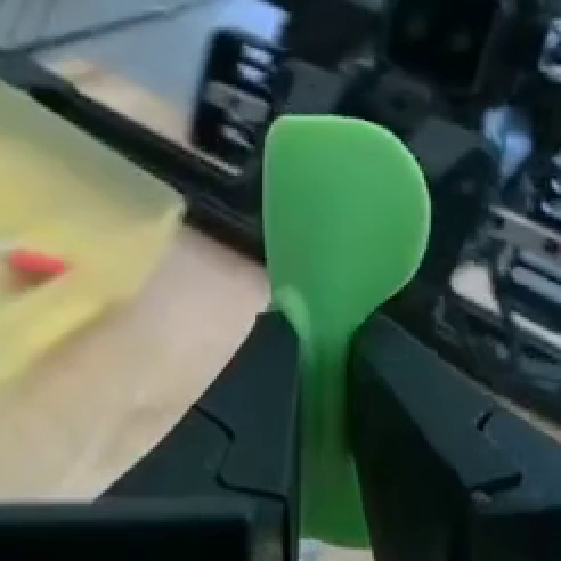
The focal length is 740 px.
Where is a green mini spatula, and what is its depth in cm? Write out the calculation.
Pixel: (345, 199)
Edges: (345, 119), (345, 546)
Size in pixels = 546 − 119 = 427 px
Physical size ≈ 5.9 cm
Distance = focal length × physical size ÷ size in pixels = 740 × 5.9 ÷ 427 = 10.2 cm
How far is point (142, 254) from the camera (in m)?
0.432
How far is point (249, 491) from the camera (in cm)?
5.9
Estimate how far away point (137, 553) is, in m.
0.036
